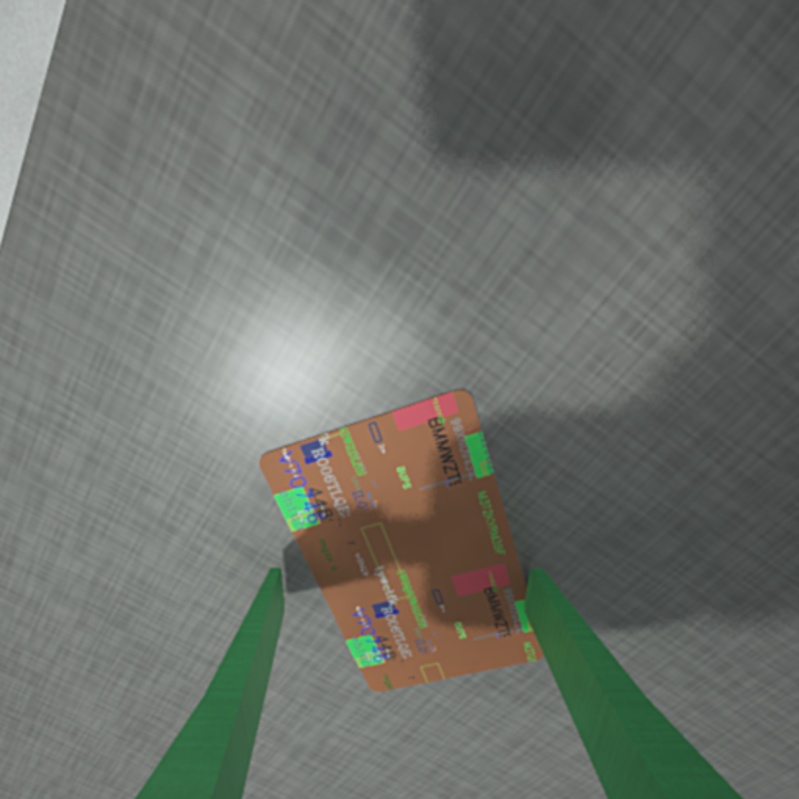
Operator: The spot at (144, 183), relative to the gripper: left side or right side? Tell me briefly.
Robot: Looks like left.
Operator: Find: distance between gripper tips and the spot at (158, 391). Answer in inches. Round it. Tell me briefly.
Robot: That's about 3 inches.
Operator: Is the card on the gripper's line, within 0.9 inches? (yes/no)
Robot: Yes
